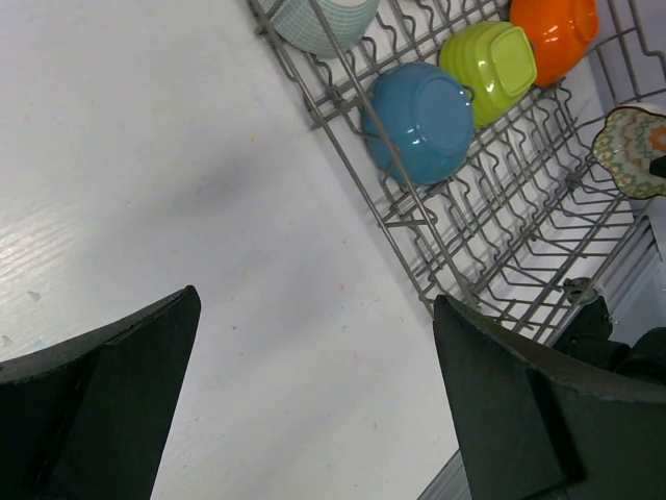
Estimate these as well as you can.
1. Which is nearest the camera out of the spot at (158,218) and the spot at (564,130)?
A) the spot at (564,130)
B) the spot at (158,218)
B)
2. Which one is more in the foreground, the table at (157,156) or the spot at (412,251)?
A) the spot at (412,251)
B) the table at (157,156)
B)
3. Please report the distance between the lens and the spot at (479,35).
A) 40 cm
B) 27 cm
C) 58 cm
A)
